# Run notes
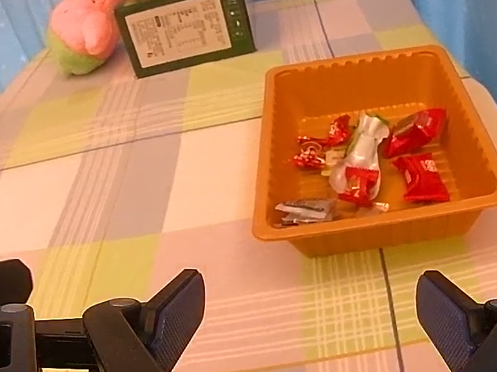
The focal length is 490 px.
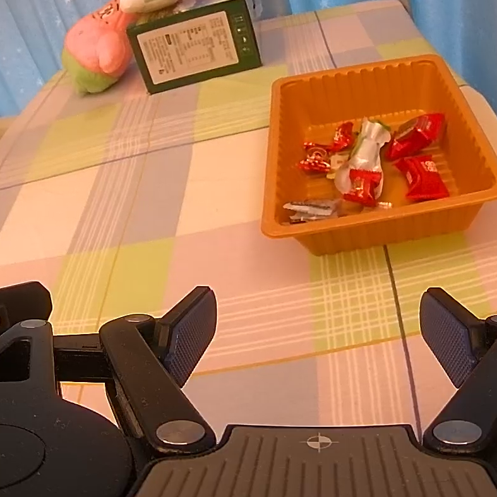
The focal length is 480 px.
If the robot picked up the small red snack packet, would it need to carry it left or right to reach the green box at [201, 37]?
left
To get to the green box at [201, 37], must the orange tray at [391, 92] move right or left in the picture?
left
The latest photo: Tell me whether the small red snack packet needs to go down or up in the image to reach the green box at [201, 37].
up
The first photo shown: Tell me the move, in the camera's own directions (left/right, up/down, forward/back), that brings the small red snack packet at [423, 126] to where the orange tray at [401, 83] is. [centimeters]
left by 1, up by 6, forward by 9
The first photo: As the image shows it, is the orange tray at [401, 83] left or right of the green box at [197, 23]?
right
